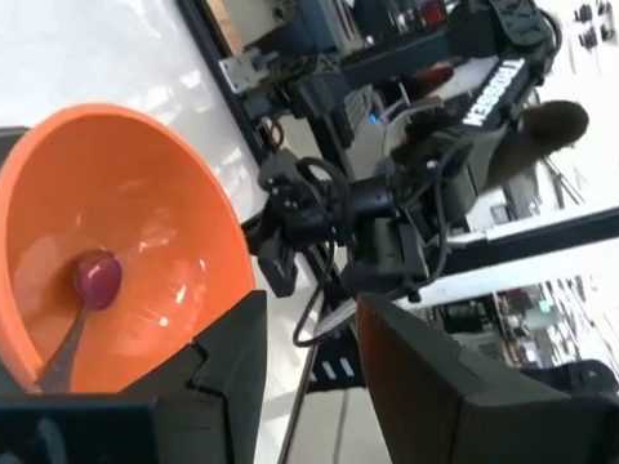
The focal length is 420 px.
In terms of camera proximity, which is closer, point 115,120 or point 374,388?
point 374,388

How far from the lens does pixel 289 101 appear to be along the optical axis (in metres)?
0.63

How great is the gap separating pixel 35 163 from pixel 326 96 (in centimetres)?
45.0

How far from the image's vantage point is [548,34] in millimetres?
451

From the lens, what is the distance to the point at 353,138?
0.96m

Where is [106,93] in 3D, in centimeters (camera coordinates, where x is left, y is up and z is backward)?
(20.5, 14.0, -40.5)

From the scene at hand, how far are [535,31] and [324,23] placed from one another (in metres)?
0.49

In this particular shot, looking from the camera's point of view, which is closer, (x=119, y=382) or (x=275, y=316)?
(x=119, y=382)

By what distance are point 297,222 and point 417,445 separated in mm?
361

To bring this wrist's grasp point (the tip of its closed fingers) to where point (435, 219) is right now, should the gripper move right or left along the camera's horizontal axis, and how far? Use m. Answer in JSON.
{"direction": "right", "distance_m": 0.116}

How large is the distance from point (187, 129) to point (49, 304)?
30.6 centimetres

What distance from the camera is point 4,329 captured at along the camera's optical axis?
0.16m

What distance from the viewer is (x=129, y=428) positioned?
0.03 metres

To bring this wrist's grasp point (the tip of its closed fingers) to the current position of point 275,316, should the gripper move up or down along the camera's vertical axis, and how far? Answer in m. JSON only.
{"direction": "down", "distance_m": 0.100}

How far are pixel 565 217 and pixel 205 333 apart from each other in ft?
2.22

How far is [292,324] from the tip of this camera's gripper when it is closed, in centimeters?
53.7

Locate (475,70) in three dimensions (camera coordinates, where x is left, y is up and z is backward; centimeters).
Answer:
(-20.6, 20.3, -54.2)

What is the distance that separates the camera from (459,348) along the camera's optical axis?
0.07 metres

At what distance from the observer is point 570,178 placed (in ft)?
13.49

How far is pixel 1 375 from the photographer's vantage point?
24.6 cm

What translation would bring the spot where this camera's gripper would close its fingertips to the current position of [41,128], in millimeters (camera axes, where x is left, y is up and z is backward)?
(141, 75, -96)

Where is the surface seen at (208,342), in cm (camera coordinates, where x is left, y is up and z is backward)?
(1.8, -2.0, -7.3)

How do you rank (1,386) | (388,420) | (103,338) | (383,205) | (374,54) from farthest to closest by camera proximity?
(374,54) → (383,205) → (103,338) → (1,386) → (388,420)

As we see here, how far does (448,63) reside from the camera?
562 millimetres

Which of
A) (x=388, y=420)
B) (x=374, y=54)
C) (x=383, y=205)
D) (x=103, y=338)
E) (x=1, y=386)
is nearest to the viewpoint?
(x=388, y=420)

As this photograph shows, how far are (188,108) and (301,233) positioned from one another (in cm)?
24.2

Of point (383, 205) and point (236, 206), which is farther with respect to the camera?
point (236, 206)
